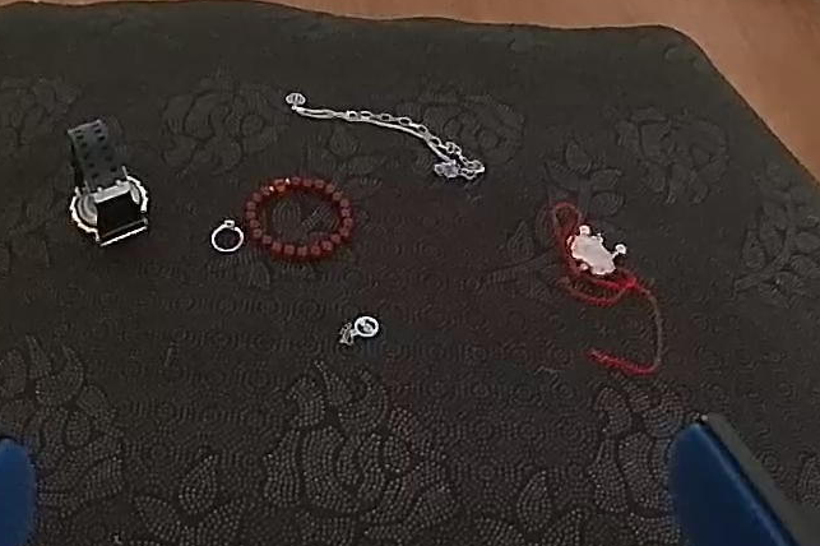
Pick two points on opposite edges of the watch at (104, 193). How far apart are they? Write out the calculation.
Actual span ≈ 7.3 cm
Opposite edges: (81, 122), (121, 241)
Span in the image = √((121 − 81)² + (241 − 122)²) = 126 px
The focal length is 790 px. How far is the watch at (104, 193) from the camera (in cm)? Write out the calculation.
Distance = focal length × actual span ÷ span in the image = 790 × 7.3 ÷ 126 = 45.8 cm
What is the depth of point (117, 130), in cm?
52.9
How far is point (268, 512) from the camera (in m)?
0.35
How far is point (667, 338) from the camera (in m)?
0.43
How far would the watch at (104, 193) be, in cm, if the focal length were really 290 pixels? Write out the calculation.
Distance = focal length × actual span ÷ span in the image = 290 × 7.3 ÷ 126 = 16.8 cm
